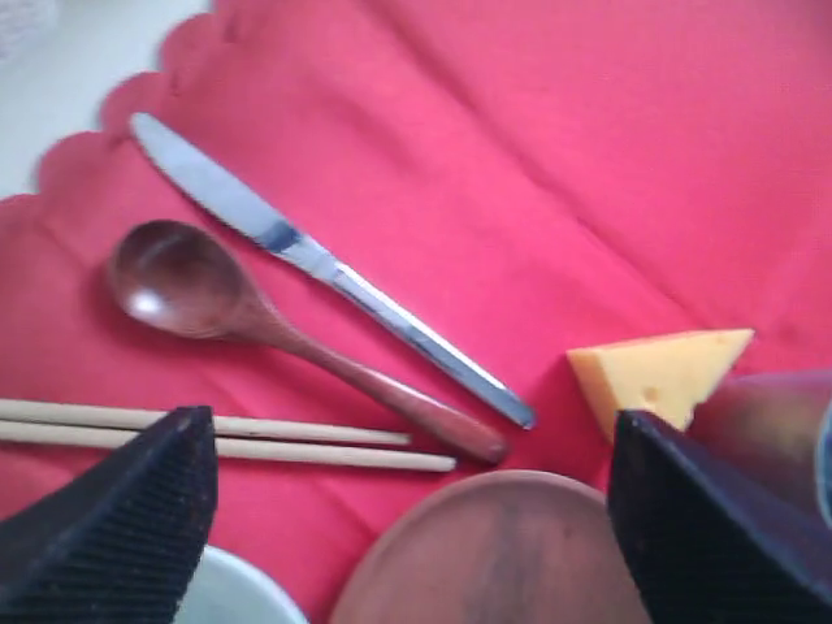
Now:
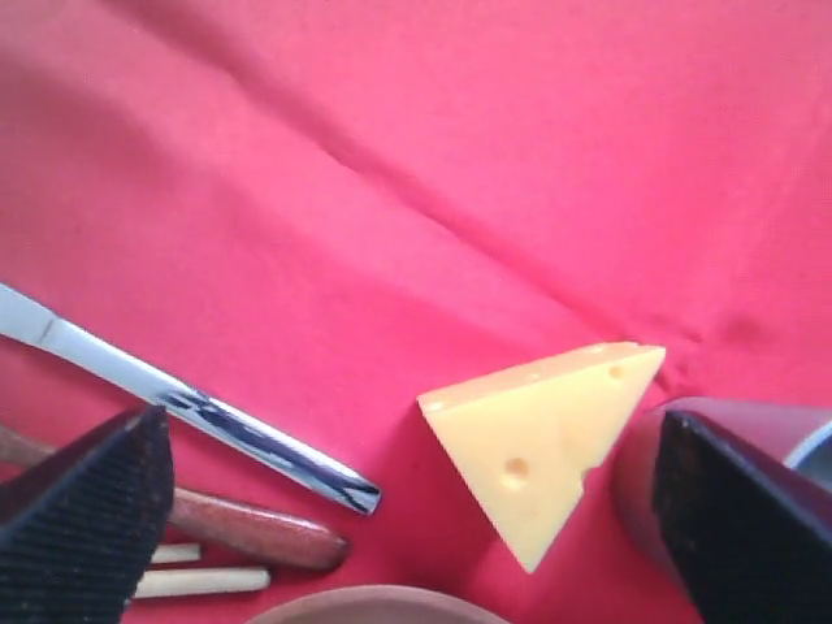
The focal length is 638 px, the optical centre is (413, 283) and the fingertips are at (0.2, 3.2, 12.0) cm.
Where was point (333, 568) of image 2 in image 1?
[498, 463]
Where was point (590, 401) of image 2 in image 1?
[702, 357]
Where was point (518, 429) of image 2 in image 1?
[653, 369]
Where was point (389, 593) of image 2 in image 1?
[543, 477]
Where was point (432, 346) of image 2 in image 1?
[578, 317]
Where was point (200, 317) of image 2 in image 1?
[425, 271]
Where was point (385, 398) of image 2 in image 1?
[543, 349]
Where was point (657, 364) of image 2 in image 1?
[745, 339]
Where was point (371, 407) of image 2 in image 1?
[532, 354]
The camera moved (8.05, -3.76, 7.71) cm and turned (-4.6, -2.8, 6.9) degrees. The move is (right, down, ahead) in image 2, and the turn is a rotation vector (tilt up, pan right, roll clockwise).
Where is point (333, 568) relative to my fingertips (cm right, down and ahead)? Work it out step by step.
Same point in image 1: (498, 463)
Lens distortion: small
With the camera's turn undone = (498, 463) rotated by (4.6, 2.8, -6.9) degrees = (546, 397)
Disparity in x = 546 - 333 = 213 px
Pixels from centre = 546 - 413 = 133 px
Depth = (focal length · move right - pixels from centre · move ahead) / disparity = (638 · 8.05 - 133 · 7.71) / 213 = (5135.9 - 1025.43) / 213 = 4110.47 / 213 = 19.3 cm
Right of the camera = (x - centre x) · depth / focal length = (333 - 413) · 19.3 / 638 = -2.4 cm
Down from the camera = (y - centre y) · depth / focal length = (568 - 283) · 19.3 / 638 = 8.6 cm
From the fingertips = (right, down, depth) - fingertips = (-2.4, 8.6, 19.3) - (0.2, 3.2, 12.0) = (-2.6, 5.4, 7.3) cm
Between the fingers? no
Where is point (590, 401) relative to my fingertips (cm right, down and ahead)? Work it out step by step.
Same point in image 1: (702, 357)
Lens distortion: small
With the camera's turn undone = (702, 357) rotated by (4.6, 2.8, -6.9) degrees = (743, 269)
Disparity in x = 743 - 590 = 153 px
Pixels from centre = 743 - 413 = 330 px
Depth = (focal length · move right - pixels from centre · move ahead) / disparity = (638 · 8.05 - 330 · 7.71) / 153 = (5135.9 - 2544.3) / 153 = 2591.6 / 153 = 16.9 cm
Right of the camera = (x - centre x) · depth / focal length = (590 - 413) · 16.9 / 638 = 4.7 cm
Down from the camera = (y - centre y) · depth / focal length = (401 - 283) · 16.9 / 638 = 3.1 cm
From the fingertips = (right, down, depth) - fingertips = (4.7, 3.1, 16.9) - (0.2, 3.2, 12.0) = (4.5, -0.1, 4.9) cm
Between the fingers? no
